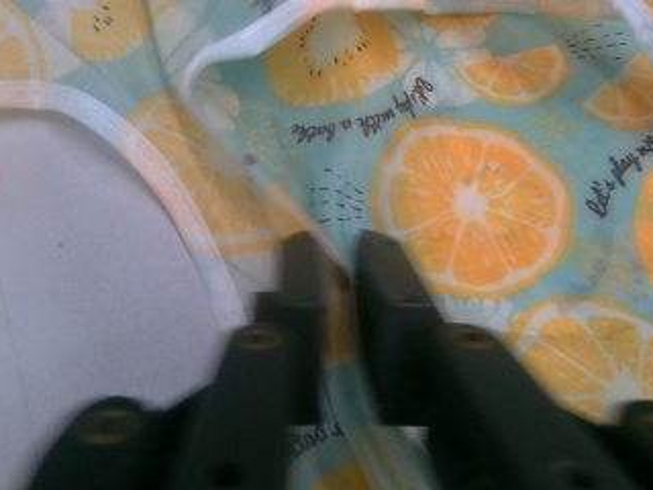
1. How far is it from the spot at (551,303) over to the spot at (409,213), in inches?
1.7 inches.
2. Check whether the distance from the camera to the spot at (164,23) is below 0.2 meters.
Yes.
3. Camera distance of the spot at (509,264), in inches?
4.6 inches.
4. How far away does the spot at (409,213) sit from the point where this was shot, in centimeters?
11.1 centimeters.
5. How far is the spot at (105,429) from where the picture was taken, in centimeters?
5.7 centimeters.
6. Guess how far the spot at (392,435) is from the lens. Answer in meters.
0.085 meters.
